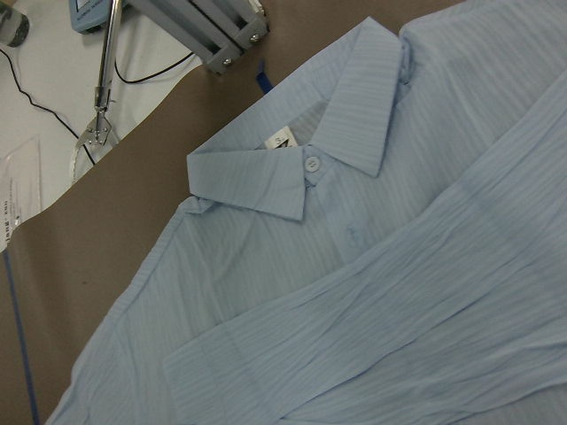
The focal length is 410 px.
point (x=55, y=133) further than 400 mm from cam Yep
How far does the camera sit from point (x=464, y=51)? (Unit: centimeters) About 29.0 cm
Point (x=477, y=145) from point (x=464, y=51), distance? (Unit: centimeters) About 7.1 cm
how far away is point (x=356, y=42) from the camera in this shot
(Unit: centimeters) About 32.7 cm
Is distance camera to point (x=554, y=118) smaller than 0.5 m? Yep
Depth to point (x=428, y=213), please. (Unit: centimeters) About 27.9 cm
